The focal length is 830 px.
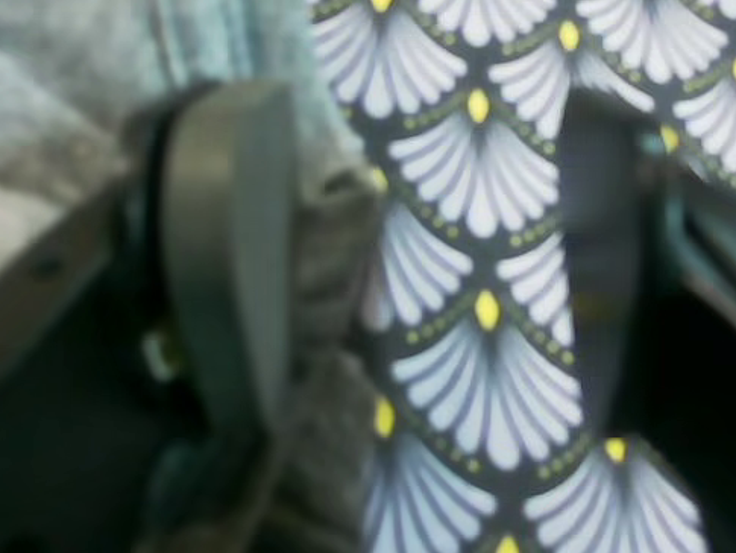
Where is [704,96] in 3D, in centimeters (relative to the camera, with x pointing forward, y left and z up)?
(16.2, -6.9, 3.7)

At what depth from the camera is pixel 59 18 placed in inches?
4.59

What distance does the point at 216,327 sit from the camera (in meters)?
0.091

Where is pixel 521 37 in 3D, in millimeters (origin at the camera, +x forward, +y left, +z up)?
(162, -31, 48)

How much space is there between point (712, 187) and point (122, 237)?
0.063 m

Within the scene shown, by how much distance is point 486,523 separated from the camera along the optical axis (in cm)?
13.3

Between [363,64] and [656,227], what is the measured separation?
85 millimetres

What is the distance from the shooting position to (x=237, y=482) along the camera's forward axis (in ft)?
0.353

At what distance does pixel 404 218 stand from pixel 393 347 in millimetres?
23

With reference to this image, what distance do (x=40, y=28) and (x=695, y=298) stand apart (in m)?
0.093

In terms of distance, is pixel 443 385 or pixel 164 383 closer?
pixel 164 383

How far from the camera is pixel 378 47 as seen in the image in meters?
0.157

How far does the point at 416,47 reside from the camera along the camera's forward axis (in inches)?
6.22

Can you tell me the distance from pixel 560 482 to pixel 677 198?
66 millimetres

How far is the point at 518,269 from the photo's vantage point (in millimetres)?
147

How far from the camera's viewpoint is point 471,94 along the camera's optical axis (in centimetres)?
15.6

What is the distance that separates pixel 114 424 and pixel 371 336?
0.057 meters

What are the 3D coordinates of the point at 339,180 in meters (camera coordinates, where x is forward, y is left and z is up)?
(0.146, 0.005, 0.017)

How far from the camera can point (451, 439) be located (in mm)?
137
